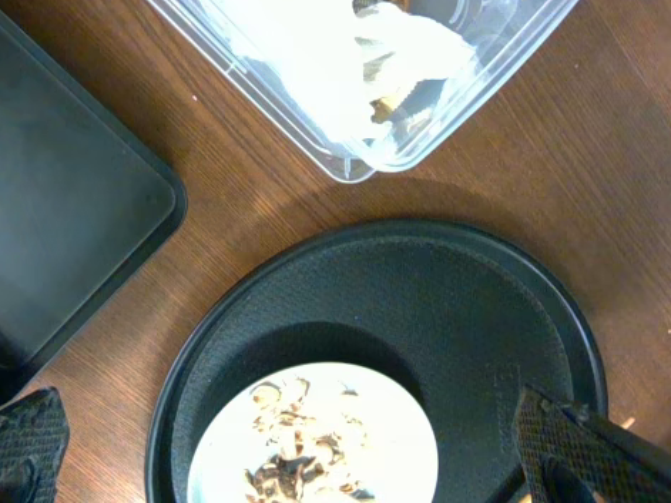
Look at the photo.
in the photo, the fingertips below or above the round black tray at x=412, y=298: below
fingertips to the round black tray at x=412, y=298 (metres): 0.269
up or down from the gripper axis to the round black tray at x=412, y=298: down
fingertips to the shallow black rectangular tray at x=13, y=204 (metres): 0.272
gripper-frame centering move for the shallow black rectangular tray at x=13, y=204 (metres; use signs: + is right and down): -0.179, 0.032
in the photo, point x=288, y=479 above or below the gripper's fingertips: below
